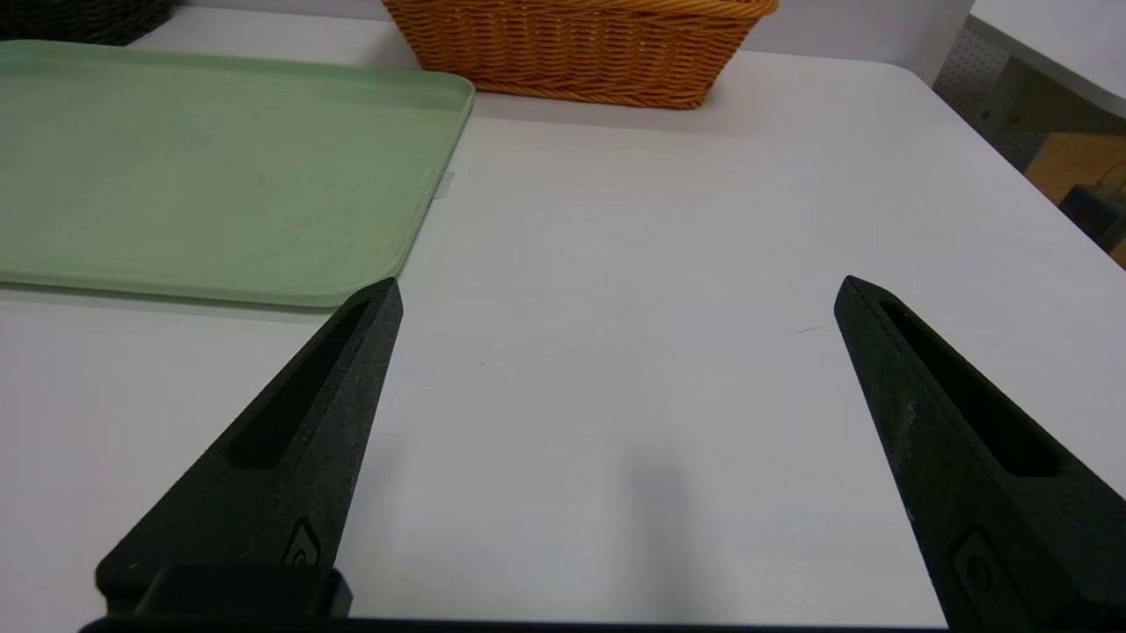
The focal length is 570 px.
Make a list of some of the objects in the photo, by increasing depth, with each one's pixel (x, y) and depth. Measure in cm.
green tray: [133, 170]; 33.5 cm
brown wicker basket: [670, 54]; 40.6 cm

